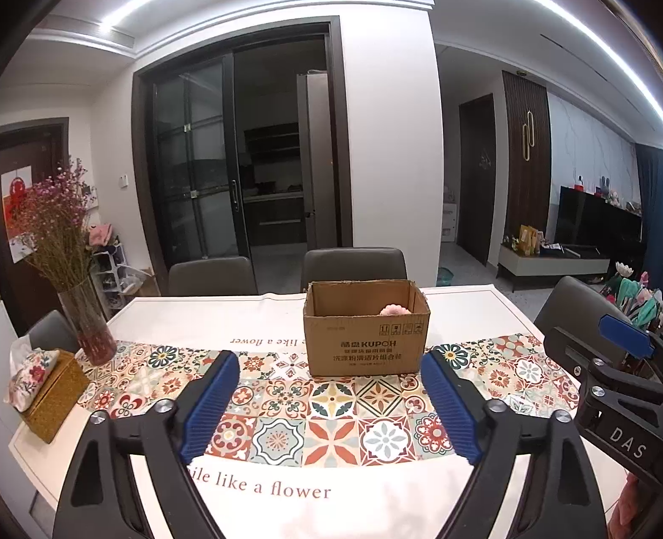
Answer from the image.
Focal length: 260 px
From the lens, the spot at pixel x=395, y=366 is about 47.6 cm away.
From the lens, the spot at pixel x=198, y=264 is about 88.2 cm away.
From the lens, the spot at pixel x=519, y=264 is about 199.1 cm away.
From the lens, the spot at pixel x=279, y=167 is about 350.2 cm away.
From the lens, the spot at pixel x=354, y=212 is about 154.5 cm away.
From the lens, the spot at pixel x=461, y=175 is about 322.6 cm away.
